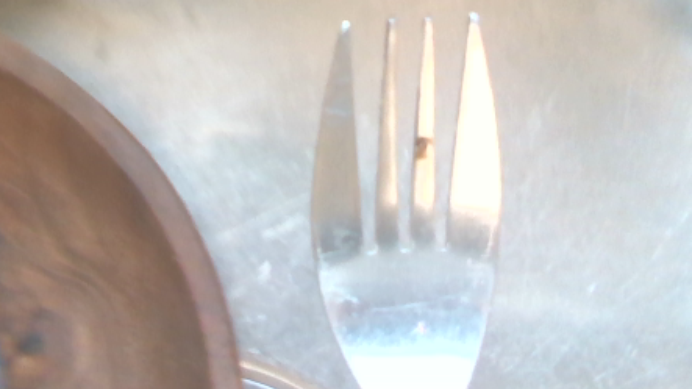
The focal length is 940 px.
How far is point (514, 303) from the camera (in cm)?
23.0
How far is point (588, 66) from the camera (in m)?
0.233
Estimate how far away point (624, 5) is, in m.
0.234
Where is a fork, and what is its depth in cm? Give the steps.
Pixel: (406, 294)
Edges: (319, 275), (494, 275)
Span in pixels = 494 - 319 = 175 px
True span: about 4.2 cm
Depth = focal length * true span / span in pixels = 940 * 4.2 / 175 = 22.6 cm
